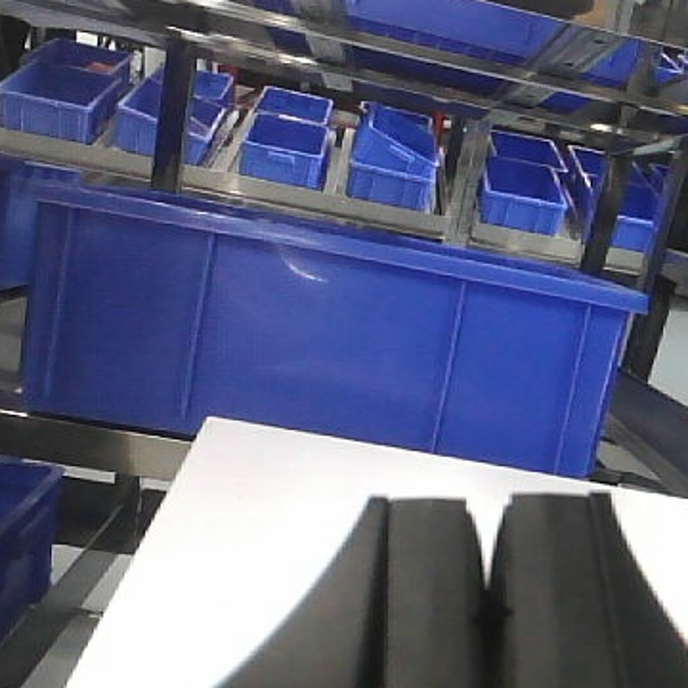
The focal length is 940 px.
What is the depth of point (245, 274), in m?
0.703
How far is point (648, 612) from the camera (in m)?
0.090
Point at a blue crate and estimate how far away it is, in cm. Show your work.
Location: (171, 302)
Endpoints: (31, 292), (610, 384)
Size in the image = √((610 − 31)² + (384 − 292)²) = 586 px
True size ≈ 44.2 cm
Depth = focal length × true size ÷ size in the image = 940 × 44.2 ÷ 586 = 70.9 cm
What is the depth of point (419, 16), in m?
1.052
